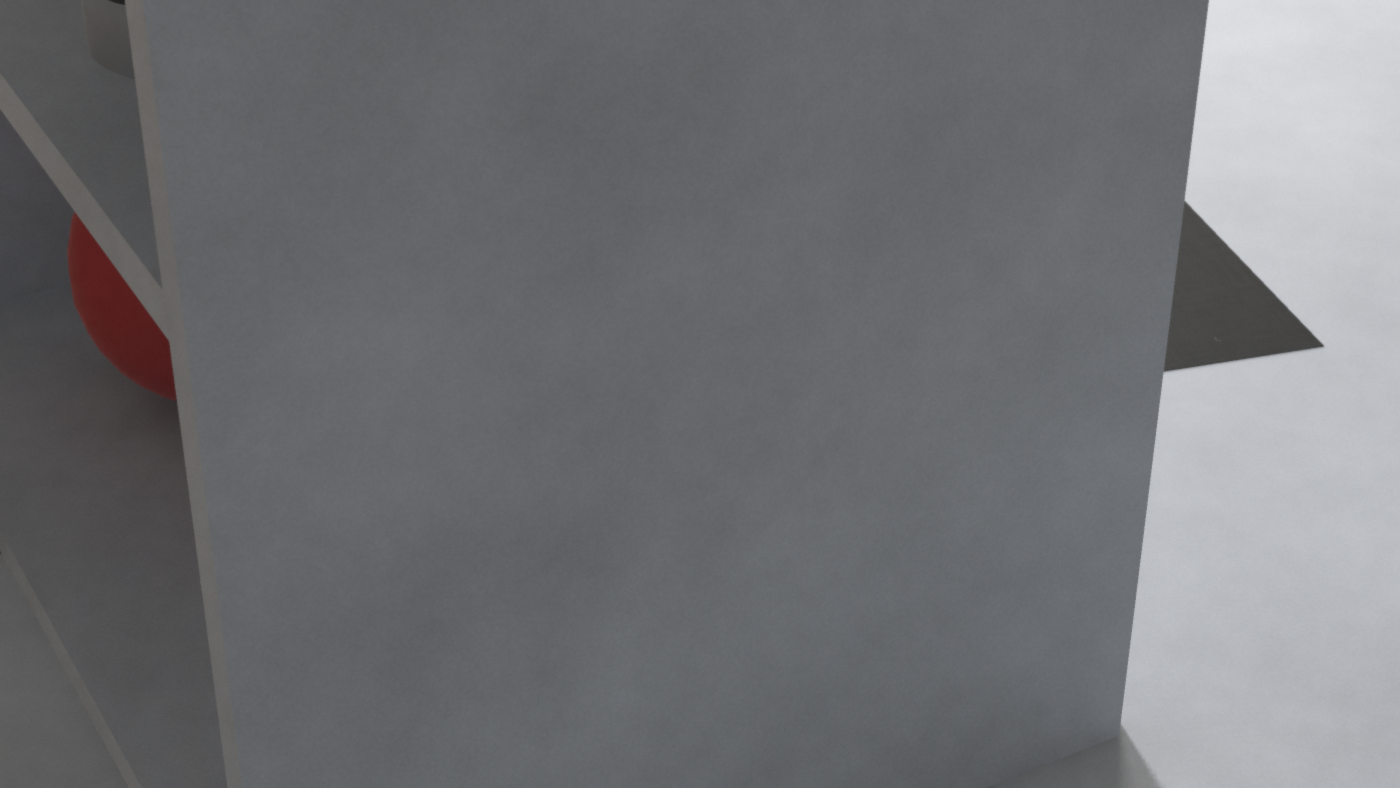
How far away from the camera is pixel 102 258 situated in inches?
24.55

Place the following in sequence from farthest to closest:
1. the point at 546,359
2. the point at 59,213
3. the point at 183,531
the point at 59,213
the point at 183,531
the point at 546,359

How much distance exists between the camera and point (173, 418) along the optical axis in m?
0.658

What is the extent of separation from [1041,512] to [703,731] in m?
0.085

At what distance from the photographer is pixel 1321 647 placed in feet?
1.948

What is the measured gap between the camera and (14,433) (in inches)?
25.67

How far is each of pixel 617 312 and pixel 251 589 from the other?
79 mm

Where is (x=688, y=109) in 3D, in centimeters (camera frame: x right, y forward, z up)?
(-0.2, 42.0, 4.8)

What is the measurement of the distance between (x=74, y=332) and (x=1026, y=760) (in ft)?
0.995

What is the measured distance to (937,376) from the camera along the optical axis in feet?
1.577

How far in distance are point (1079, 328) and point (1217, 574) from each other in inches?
5.79

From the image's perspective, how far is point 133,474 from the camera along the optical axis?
2.087 ft

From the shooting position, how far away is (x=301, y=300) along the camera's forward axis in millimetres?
400

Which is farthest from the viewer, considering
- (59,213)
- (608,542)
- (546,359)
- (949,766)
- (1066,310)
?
(59,213)

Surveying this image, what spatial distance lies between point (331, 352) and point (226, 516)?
3.3cm

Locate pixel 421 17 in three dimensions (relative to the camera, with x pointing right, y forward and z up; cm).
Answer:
(-4.3, 38.6, 5.9)

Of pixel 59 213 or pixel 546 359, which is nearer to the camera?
pixel 546 359

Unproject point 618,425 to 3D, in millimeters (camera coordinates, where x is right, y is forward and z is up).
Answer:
(-15, 446, -6)

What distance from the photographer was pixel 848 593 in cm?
49.8

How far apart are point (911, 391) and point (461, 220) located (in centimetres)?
11.1

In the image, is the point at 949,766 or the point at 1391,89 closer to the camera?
the point at 949,766

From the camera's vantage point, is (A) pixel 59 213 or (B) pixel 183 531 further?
(A) pixel 59 213

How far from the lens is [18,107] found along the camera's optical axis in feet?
1.516
